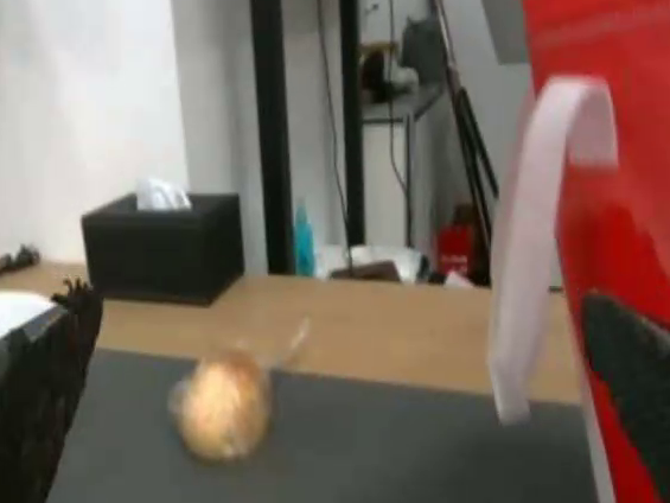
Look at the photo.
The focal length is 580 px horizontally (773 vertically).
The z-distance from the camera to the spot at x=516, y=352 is 25.7 centimeters.
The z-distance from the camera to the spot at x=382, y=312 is 74.6 centimeters.
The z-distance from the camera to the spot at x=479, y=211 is 295.0 centimeters.
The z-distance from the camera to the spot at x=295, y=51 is 127.2 centimeters.
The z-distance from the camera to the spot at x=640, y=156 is 21.1 centimeters.
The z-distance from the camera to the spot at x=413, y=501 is 44.8 centimeters.
